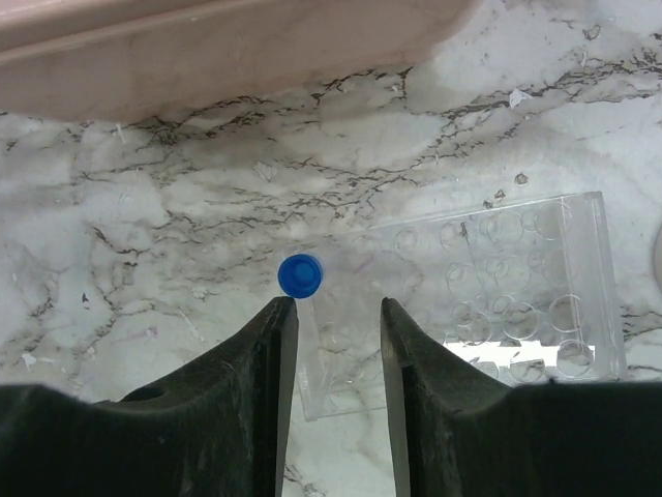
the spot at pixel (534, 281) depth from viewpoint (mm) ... 207
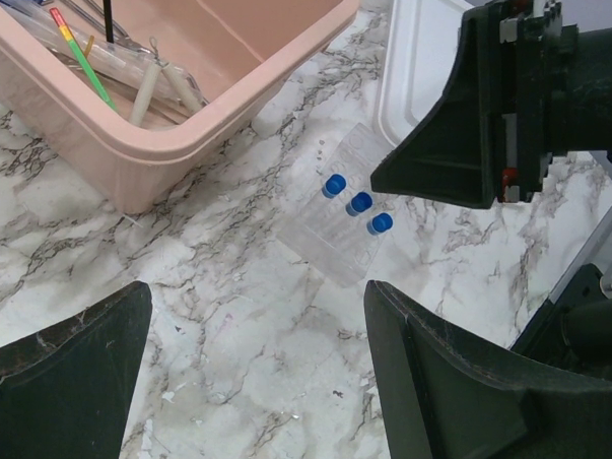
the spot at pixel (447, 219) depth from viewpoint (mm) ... 466
